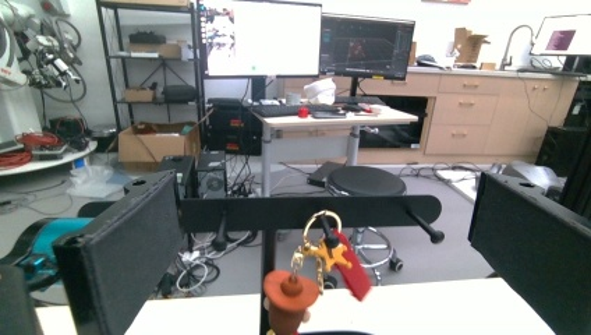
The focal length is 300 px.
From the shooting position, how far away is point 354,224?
215 millimetres

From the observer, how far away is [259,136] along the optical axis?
2.720 meters

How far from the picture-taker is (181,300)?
15.15 inches

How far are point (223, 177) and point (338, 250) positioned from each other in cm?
143.2

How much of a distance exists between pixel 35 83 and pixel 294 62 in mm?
1809

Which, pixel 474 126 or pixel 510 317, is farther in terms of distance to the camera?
pixel 474 126

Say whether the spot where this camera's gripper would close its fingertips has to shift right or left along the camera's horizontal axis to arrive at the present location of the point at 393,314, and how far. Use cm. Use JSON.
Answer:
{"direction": "right", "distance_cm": 10.8}

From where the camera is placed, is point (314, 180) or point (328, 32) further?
point (314, 180)

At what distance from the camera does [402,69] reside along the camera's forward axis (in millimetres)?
1733

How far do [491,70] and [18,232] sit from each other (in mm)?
3434

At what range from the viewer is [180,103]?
2873 millimetres

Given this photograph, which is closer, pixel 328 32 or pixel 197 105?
pixel 328 32

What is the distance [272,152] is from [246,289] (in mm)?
796

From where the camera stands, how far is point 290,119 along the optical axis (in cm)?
135.3

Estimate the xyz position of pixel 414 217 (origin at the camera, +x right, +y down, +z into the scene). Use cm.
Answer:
(8.3, 3.5, 21.2)

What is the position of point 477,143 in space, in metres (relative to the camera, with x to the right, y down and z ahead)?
(1.654, -0.221, 2.741)

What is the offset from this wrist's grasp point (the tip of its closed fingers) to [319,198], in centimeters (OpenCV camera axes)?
(0.7, 1.4, 9.6)

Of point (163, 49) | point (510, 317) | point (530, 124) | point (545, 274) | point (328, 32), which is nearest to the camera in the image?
point (545, 274)

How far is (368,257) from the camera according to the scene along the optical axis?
146.6 cm

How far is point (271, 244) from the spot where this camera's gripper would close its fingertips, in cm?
12.5

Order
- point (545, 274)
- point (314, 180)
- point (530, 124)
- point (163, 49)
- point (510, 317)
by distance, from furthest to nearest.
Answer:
point (530, 124) → point (163, 49) → point (314, 180) → point (510, 317) → point (545, 274)

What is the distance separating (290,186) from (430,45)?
6.495 ft

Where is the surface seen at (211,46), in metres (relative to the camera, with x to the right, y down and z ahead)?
(-0.396, -0.564, 1.413)

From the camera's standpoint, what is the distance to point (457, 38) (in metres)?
2.790

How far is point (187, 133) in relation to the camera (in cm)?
227.0

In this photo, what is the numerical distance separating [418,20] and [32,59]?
3.156 meters

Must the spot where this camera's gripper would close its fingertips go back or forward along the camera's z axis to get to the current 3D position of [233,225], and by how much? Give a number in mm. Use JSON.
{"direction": "forward", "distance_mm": 92}
